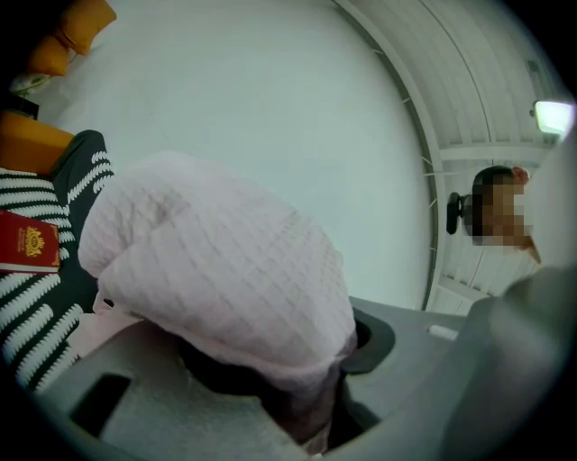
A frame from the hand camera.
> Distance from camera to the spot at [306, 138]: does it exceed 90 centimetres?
no
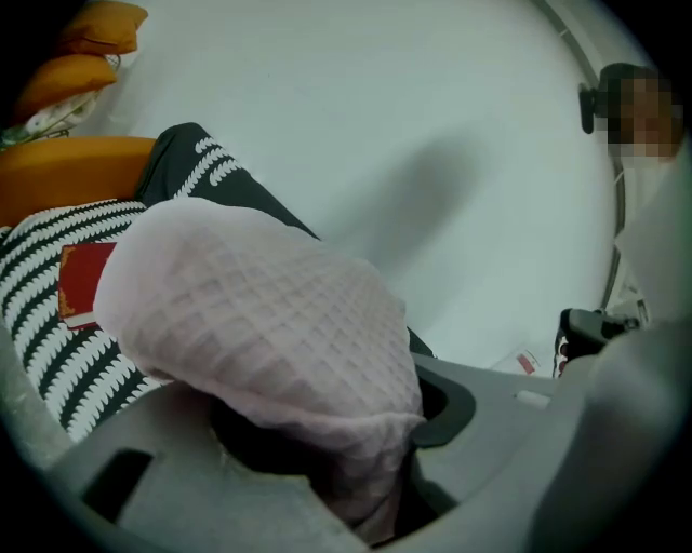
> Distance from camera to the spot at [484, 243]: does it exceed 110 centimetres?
no
